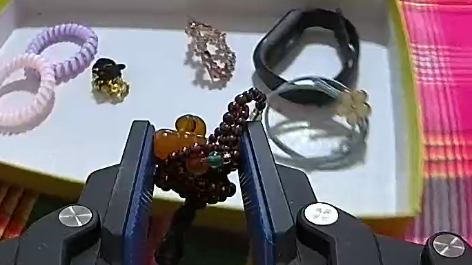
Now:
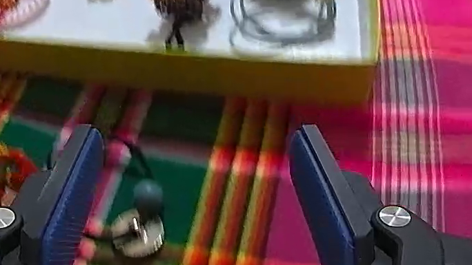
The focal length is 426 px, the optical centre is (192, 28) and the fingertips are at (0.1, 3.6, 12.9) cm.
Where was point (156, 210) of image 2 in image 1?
out of view
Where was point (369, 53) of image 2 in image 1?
[407, 195]
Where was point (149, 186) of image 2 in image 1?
out of view
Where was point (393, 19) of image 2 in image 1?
[429, 127]
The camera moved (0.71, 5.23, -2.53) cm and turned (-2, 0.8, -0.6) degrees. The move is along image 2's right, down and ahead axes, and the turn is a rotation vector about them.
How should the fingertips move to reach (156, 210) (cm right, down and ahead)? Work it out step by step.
Match in image 1: out of view, so can't triangulate
Depth ~ 15.8 cm
Right of the camera ~ -1.5 cm
Down from the camera ~ 7.2 cm
Offset = (right, down, depth) - fingertips = (-1.5, 7.2, 15.8) - (0.1, 3.6, 12.9) = (-1.6, 3.6, 2.9) cm
Between the fingers? no
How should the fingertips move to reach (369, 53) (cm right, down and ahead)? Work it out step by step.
Match in image 1: (407, 195)
Lens distortion: too large to triangulate
Depth ~ 18.0 cm
Right of the camera ~ 8.0 cm
Down from the camera ~ 1.1 cm
Offset = (right, down, depth) - fingertips = (8.0, 1.1, 18.0) - (0.1, 3.6, 12.9) = (7.9, -2.5, 5.1) cm
Between the fingers? no
